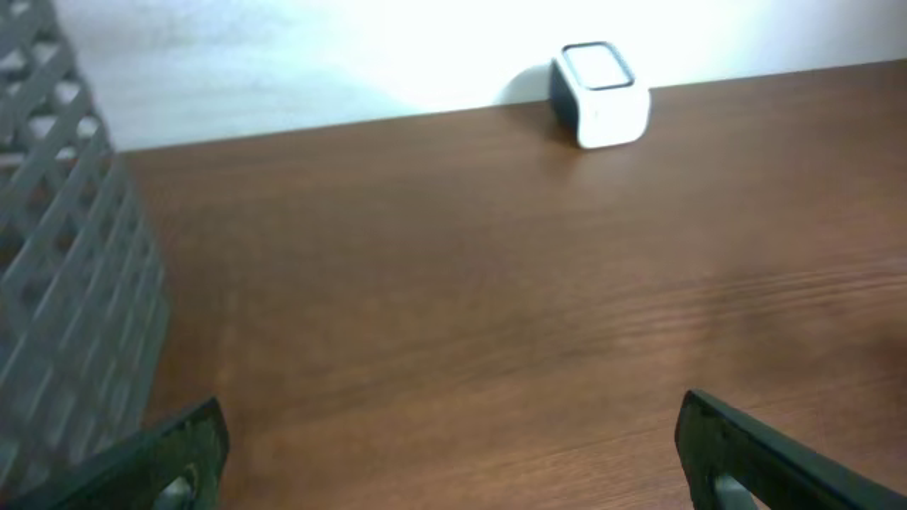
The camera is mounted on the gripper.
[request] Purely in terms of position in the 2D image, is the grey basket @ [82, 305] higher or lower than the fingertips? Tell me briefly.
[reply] In the 2D image, the grey basket @ [82, 305] appears higher than the fingertips.
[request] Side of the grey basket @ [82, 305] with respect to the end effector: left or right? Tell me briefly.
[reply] That's left.
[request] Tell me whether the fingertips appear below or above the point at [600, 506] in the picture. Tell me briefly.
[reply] In the picture, the fingertips are above the point at [600, 506].
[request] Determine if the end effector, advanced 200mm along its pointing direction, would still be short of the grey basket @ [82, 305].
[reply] No
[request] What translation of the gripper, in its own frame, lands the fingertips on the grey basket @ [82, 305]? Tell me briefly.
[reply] Shift 189mm left, 53mm down and 126mm forward.
